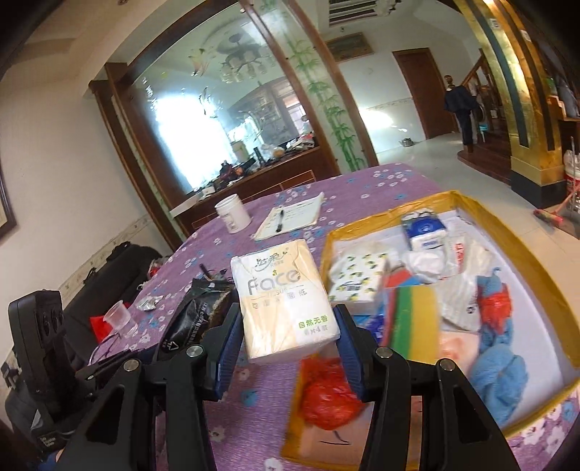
<question>Please report the distance between the lens and the lemon-print tissue pack located at (x=359, y=275). Give it in inches.</question>
<answer>9 inches</answer>
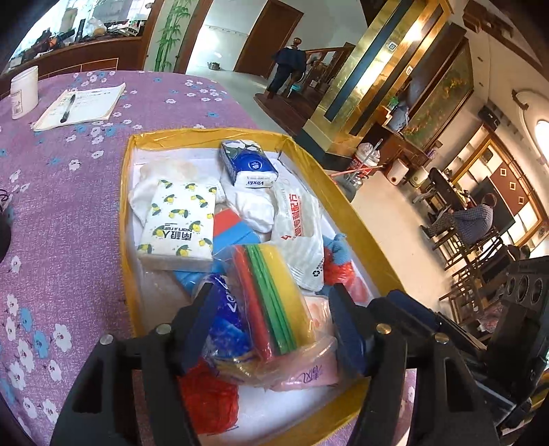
<question>Please report the distance between the lens and the yellow-rimmed tray located at (x=125, y=189). Give it in inches.</question>
<answer>6 inches</answer>
